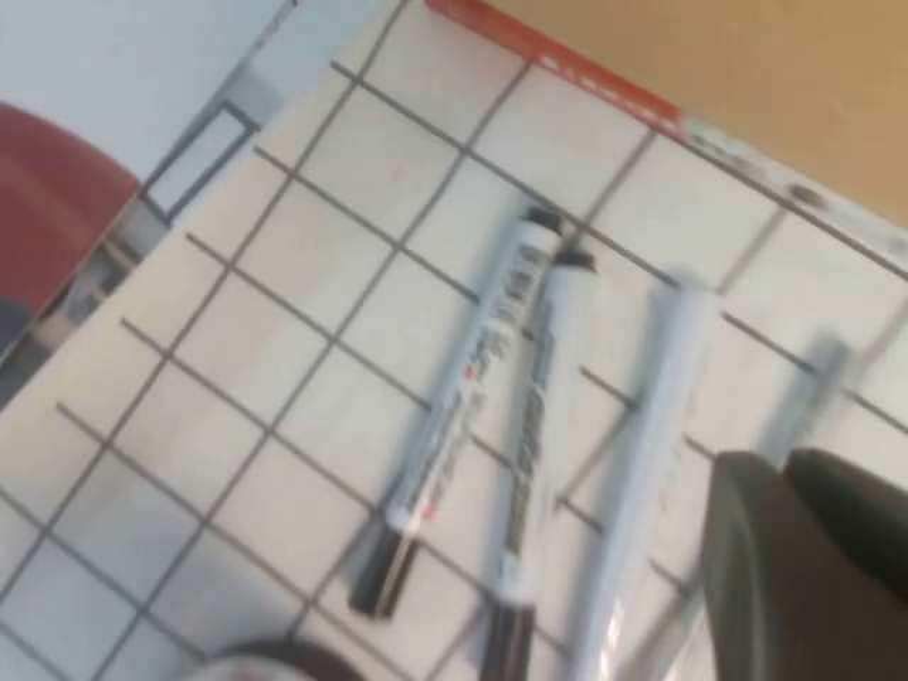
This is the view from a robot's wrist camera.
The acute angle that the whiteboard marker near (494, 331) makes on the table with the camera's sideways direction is 65°.
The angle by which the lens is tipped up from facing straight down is 11°.
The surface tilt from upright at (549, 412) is 84°.
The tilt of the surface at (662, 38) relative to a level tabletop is 1°.
